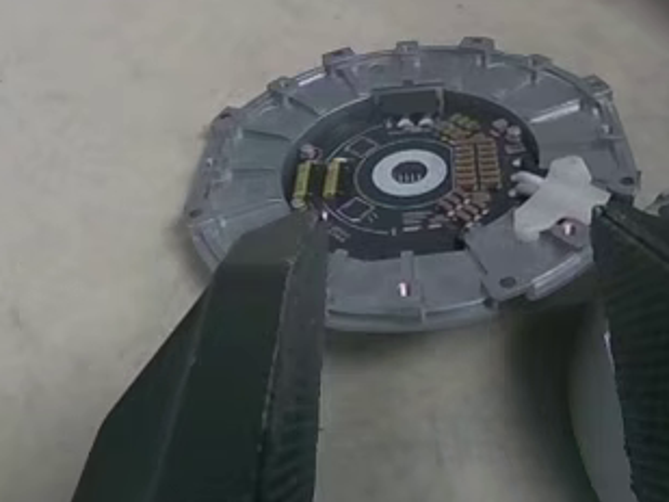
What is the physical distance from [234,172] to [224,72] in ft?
0.158

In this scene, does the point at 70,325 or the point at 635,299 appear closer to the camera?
the point at 635,299

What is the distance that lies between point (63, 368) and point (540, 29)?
6.01 inches

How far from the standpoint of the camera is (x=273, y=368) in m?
0.071

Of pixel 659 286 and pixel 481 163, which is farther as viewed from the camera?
pixel 481 163

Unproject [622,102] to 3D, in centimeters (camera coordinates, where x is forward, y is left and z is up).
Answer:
(20.3, -7.1, 3.7)

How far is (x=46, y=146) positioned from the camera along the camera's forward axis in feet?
0.587

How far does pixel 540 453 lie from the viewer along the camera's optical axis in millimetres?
134

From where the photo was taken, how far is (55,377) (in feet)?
0.463

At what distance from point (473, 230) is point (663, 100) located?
93 mm

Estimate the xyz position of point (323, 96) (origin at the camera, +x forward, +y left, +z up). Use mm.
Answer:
(178, 2, 33)

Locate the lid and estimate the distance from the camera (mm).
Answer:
[412, 172], 159 mm

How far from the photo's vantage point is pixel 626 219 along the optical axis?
0.343ft

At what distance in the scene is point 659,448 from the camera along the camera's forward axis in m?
0.088

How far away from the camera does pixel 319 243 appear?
0.384 ft

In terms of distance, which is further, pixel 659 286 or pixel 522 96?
pixel 522 96

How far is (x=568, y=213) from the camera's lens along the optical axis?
5.42 inches

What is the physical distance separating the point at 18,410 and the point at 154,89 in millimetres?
84
